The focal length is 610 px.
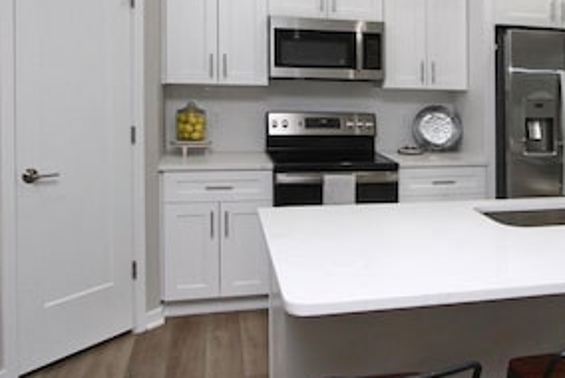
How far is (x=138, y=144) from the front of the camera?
136 inches

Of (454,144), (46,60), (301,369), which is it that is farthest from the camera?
(454,144)

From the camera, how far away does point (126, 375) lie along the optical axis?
3145 millimetres

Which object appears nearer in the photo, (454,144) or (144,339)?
(144,339)

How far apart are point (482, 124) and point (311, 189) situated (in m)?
1.22

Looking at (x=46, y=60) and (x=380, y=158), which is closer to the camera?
(x=46, y=60)

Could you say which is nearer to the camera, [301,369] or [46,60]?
[301,369]

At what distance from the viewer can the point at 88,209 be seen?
3302 millimetres

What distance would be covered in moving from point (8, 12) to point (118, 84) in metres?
0.63

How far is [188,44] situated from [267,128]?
0.78 meters

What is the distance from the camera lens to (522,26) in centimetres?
378

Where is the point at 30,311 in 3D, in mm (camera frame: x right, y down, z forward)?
(-1103, 529, 3139)

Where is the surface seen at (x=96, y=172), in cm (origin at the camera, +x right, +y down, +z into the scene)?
(-90, -11, 331)

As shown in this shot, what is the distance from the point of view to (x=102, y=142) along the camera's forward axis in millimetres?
3313

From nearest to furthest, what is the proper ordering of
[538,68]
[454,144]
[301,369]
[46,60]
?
[301,369] < [46,60] < [538,68] < [454,144]

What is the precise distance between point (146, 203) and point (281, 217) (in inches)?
59.7

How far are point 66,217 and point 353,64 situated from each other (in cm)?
186

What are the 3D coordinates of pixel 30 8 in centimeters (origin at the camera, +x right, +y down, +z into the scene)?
(-111, -83, 295)

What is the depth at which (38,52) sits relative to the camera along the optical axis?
3008 mm

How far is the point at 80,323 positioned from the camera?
11.0 ft

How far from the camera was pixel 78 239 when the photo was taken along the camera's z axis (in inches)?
129

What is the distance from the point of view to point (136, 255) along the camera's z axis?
355cm

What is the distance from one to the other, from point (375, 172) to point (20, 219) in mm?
1840
